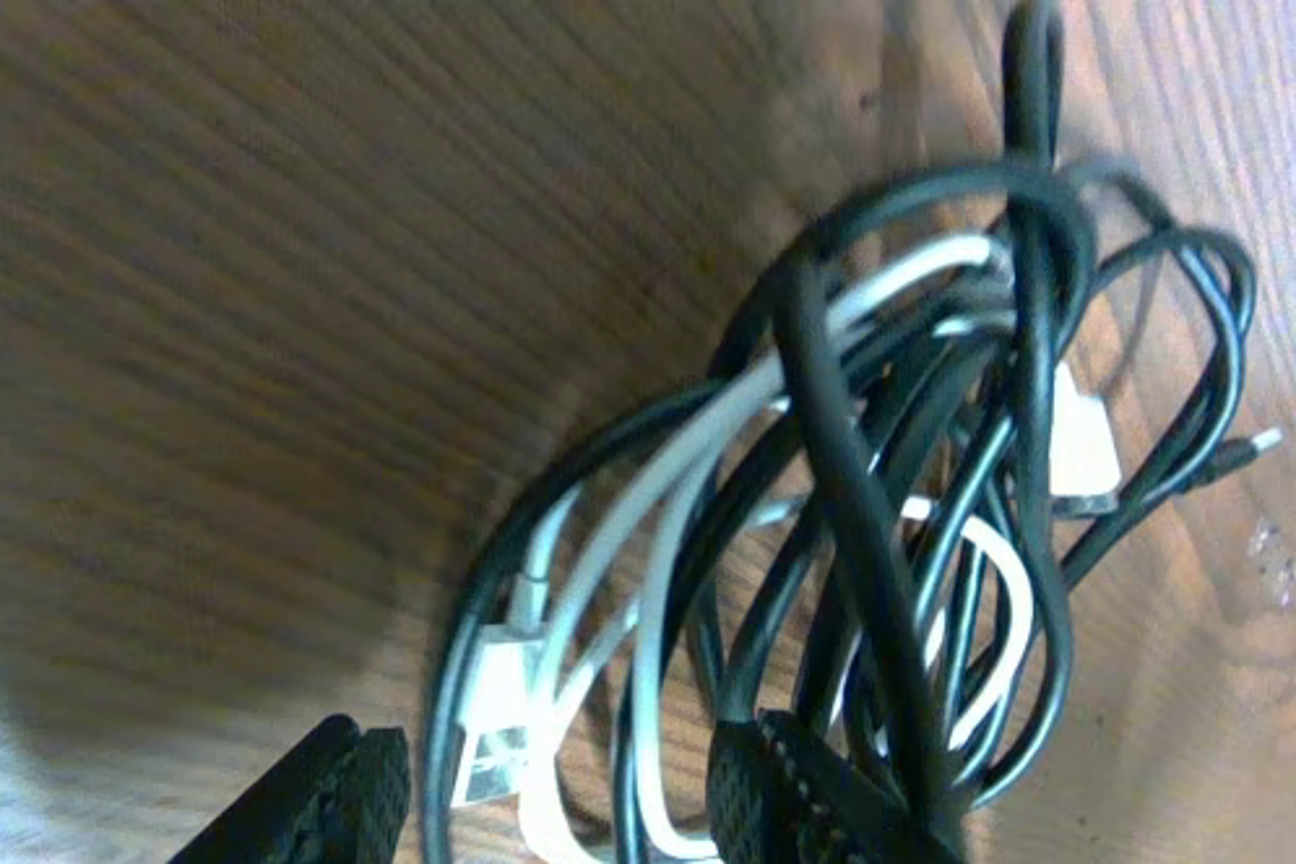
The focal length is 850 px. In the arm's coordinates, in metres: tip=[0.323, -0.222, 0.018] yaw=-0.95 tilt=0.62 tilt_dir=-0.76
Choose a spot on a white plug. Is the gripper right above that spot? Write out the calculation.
White plug: pixel (493, 756)
Spot straight below the gripper: (451, 671)
Error right in the picture ≈ 0.005 m
Error up in the picture ≈ -0.015 m
Picture right, in the arm's axes = (cos(yaw), sin(yaw)) = (cos(-0.95), sin(-0.95)) = (0.582, -0.813)
Picture up, in the arm's axes = (-sin(yaw), cos(yaw)) = (0.813, 0.582)
Move = error right × picture right + error up × picture up = 0.005 × (0.582, -0.813) + (-0.015) × (0.813, 0.582) = (-0.009, -0.013) m
Target = tip + move = (0.323, -0.222) + (-0.009, -0.013) = (0.314, -0.235) m
Distance to move = √((-0.009)² + (-0.013)²) = 0.016 m
Lined up (within 0.02 m)? 0.016 < 0.02, so yes
